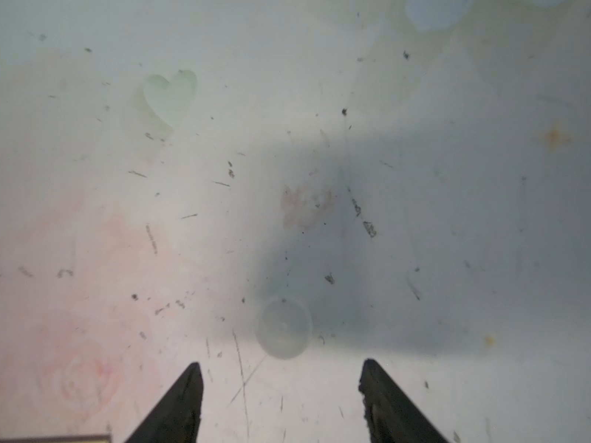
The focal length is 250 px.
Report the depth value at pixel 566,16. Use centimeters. The depth is 14.7 cm.
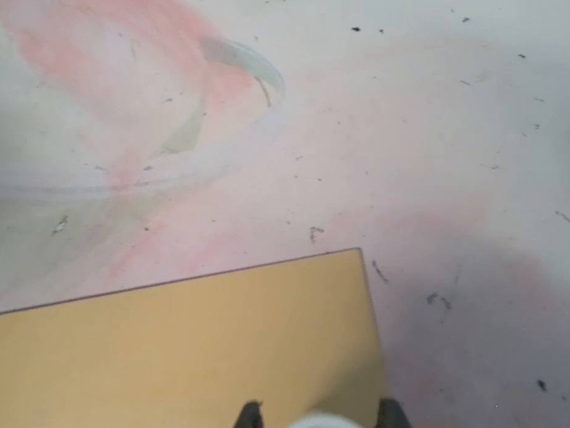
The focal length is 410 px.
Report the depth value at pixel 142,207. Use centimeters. The depth is 18.6 cm.
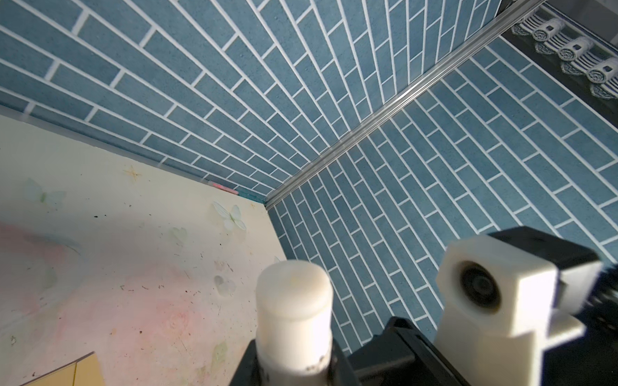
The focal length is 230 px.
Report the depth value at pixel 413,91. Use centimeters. The depth is 75.4 cm.
